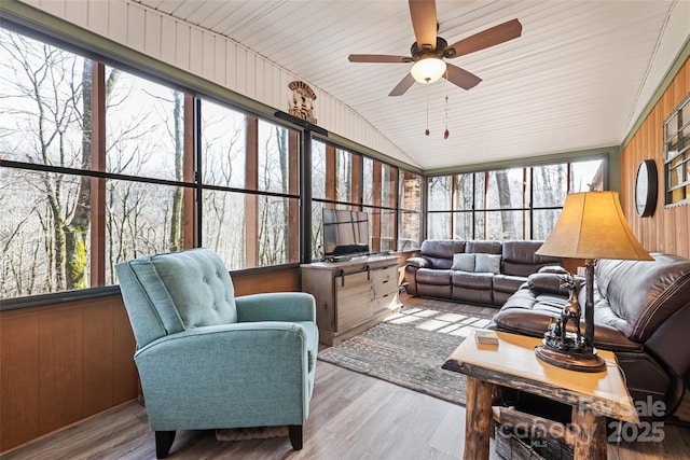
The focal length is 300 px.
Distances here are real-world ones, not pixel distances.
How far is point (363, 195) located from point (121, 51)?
11.1 ft

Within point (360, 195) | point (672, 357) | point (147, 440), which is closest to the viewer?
point (672, 357)

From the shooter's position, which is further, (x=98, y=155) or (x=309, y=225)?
(x=309, y=225)

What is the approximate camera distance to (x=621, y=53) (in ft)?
9.36

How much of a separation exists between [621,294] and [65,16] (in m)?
3.89

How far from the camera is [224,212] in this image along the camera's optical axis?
2.84 metres

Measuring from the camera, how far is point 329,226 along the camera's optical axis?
356 centimetres

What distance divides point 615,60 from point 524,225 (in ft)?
10.1

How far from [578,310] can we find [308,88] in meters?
3.35

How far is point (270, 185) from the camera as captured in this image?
10.8 ft

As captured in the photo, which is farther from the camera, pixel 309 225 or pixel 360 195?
pixel 360 195

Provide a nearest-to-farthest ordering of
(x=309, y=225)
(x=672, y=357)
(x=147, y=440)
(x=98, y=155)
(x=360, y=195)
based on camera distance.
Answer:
(x=672, y=357) → (x=147, y=440) → (x=98, y=155) → (x=309, y=225) → (x=360, y=195)

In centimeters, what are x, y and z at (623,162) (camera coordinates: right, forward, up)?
(402, 437, 98)

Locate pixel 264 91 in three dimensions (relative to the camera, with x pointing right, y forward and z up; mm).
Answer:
(-828, 3119, 1434)

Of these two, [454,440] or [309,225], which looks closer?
[454,440]

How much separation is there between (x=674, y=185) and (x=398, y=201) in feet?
12.3

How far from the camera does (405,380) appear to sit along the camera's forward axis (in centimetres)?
236

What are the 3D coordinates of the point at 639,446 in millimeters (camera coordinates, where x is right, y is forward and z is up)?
(1621, 1663, -1192)

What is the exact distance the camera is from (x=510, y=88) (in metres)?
3.58

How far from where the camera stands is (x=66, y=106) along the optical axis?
1.92m

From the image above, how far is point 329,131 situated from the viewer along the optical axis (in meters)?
3.95

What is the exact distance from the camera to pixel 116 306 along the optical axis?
208cm

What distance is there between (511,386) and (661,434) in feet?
4.47
